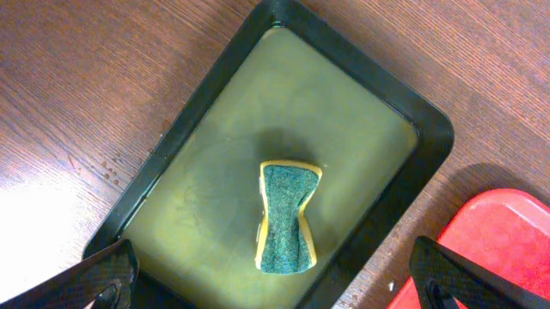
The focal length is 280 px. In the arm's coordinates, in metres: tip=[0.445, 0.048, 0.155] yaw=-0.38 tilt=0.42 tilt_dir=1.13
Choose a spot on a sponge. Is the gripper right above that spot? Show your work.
Sponge: at (289, 214)
Going straight down, the gripper lands at: (270, 191)
Error right in the image ≈ 0.015 m
Error up in the image ≈ -0.019 m
Image right, in the arm's axes = (cos(yaw), sin(yaw)) = (cos(-0.38), sin(-0.38)) = (0.929, -0.371)
Image up, in the arm's axes = (-sin(yaw), cos(yaw)) = (0.371, 0.929)
Move = error right * image right + error up * image up = 0.015 * (0.929, -0.371) + (-0.019) * (0.371, 0.929) = (0.007, -0.023) m
Target = tip + move = (0.445, 0.048) + (0.007, -0.023) = (0.452, 0.025) m
Distance to move = sqrt(0.007^2 + (-0.023)^2) = 0.024 m
Lined up (within 0.02 m)? 0.024 >= 0.02, so no
